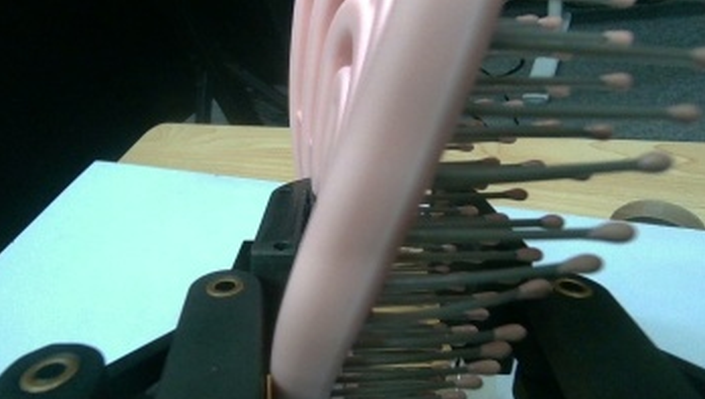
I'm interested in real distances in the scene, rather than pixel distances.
The distance from the point at 685,327 to the point at 653,365 is eight inches.
Comparing the point at 258,351 and the point at 685,327, the smaller distance from the camera belongs to the point at 258,351.
In the depth comparison of the point at 120,375 and the point at 19,278, the closer one is the point at 120,375.
In this image, the depth of the point at 582,19 is roughly sixty-two inches.
Comparing the point at 655,262 with the point at 653,365, the object at greater depth is the point at 655,262.
